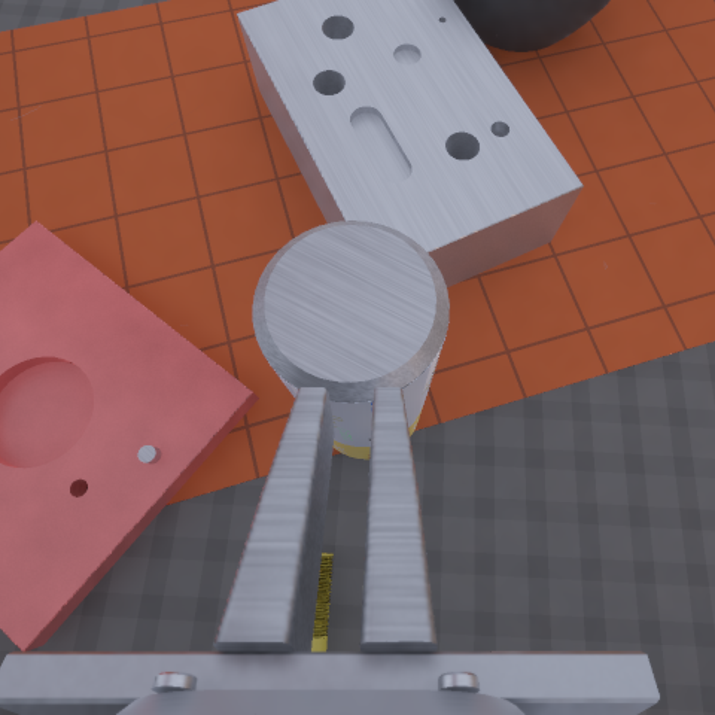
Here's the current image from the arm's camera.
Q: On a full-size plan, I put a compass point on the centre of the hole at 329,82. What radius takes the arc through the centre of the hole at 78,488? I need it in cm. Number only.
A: 22.8
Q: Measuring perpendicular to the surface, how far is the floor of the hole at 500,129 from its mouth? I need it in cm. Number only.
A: 0.7
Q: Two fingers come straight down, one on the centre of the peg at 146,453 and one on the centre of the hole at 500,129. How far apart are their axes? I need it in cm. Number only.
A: 22.9
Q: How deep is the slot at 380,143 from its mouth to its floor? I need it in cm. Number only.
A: 0.4
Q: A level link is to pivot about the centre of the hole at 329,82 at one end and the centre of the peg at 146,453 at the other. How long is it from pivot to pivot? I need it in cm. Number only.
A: 20.1
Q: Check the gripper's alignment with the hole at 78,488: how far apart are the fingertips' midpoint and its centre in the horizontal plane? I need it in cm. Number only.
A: 13.4
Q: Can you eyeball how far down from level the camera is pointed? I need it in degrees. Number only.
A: 72
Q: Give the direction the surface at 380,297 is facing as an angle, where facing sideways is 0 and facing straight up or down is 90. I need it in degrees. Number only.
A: 90
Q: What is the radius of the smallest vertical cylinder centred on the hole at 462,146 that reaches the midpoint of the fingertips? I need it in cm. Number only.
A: 16.0
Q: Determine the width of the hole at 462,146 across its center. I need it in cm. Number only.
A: 1.7
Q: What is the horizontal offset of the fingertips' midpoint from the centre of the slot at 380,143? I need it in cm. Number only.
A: 15.5
